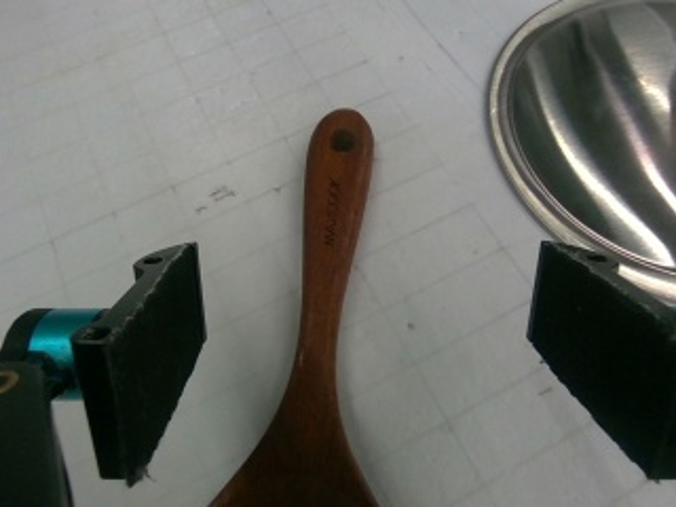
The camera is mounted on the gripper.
Could you check which is nearer to the camera, point (184, 461) or point (636, 167)? point (184, 461)
Which one is closer to the lens, point (501, 123) or point (353, 311), in this image? point (353, 311)
What's the distance from my viewpoint to the spoon seen at (330, 277)? approximately 14.6 cm
How far into the scene is point (129, 117), counting from the camera? approximately 18.6 cm
Say how far point (184, 461) is from the spoon seen at (330, 277). approximately 7.1 cm
I want to know how far point (113, 372) is from the camera. approximately 6.3 cm
How far off is point (138, 165) from whoever took this picture? approximately 17.7 cm
